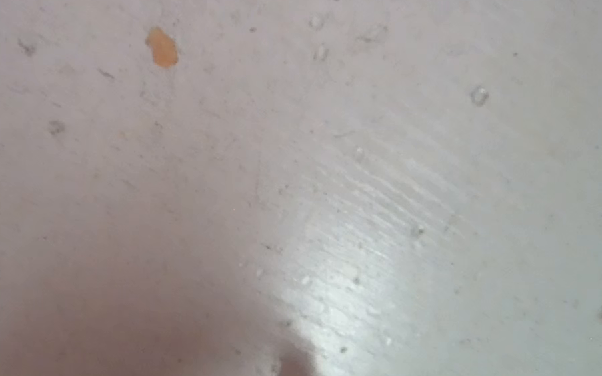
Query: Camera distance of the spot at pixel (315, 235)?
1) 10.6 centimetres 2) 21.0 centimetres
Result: 1
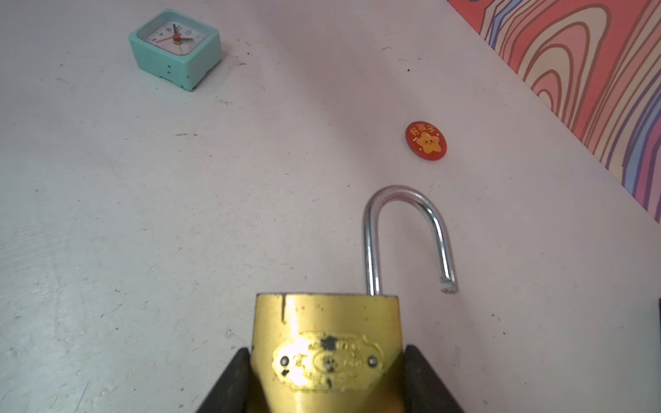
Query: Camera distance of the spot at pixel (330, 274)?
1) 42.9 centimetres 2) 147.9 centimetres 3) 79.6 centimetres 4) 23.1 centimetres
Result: 4
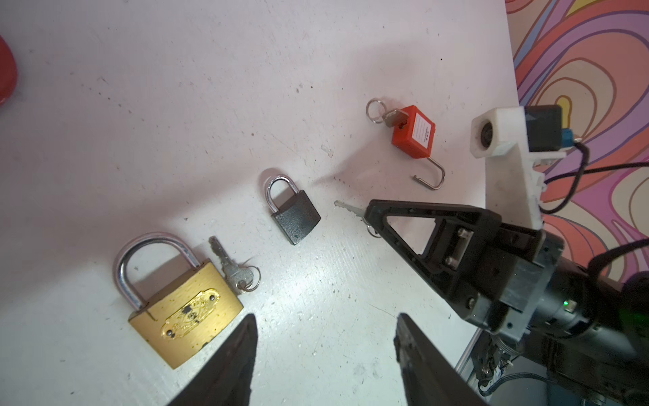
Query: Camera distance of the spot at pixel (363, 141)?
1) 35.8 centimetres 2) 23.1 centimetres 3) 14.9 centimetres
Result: 2
